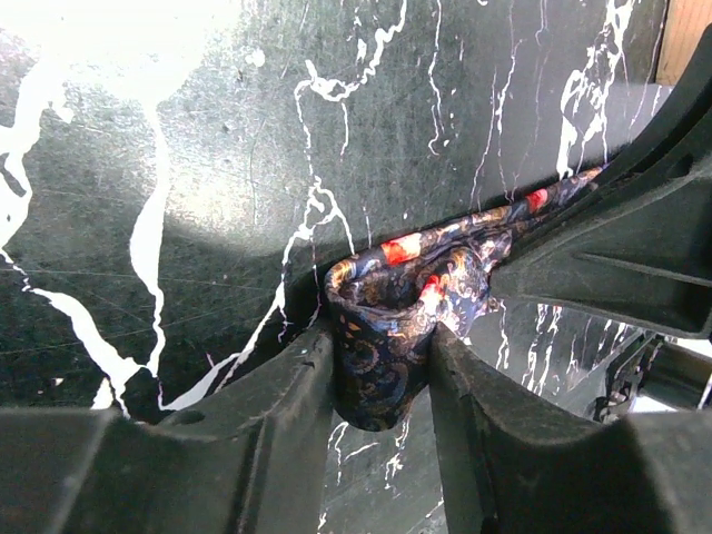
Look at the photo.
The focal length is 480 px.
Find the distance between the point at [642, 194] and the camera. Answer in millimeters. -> Roughly 153 millimeters.
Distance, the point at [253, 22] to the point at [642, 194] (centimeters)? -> Roughly 13.0 centimeters.
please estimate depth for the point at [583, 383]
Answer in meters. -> I'd estimate 0.366 meters.
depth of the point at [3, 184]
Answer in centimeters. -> It's roughly 8.6 centimeters from the lens.
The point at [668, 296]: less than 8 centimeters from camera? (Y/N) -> N
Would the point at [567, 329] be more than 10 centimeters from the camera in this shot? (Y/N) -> Y
